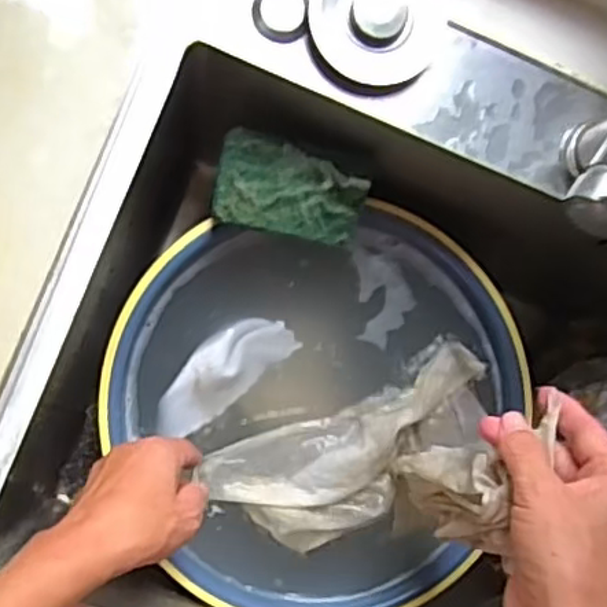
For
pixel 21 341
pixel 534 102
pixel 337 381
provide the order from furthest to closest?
1. pixel 337 381
2. pixel 534 102
3. pixel 21 341

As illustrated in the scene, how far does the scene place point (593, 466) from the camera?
404 mm

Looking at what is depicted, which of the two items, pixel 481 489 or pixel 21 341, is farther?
pixel 21 341

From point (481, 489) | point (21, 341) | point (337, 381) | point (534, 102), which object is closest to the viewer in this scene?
point (481, 489)

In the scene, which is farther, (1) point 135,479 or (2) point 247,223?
(2) point 247,223

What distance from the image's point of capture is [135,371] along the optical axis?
1.909ft

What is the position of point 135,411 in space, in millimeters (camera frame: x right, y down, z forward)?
(-129, 83, 582)

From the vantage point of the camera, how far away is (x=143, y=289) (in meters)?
0.565

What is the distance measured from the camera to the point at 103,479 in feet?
1.476

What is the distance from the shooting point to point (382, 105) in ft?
1.704

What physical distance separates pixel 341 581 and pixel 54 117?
1.307ft

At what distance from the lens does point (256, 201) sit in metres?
0.564

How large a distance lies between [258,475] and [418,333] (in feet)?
0.548

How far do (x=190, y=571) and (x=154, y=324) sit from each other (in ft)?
0.620

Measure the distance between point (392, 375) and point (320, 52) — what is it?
24.7cm

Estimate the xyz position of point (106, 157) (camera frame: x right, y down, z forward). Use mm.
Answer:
(-124, -91, 490)

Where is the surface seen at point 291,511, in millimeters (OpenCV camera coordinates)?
(-10, 160, 590)

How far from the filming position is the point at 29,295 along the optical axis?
0.469 metres

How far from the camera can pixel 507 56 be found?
1.781 feet

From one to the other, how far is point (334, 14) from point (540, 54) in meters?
0.143

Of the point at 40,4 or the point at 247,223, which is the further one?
the point at 247,223

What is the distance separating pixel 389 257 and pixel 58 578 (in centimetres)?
36.5

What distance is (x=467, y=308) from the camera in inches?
24.88
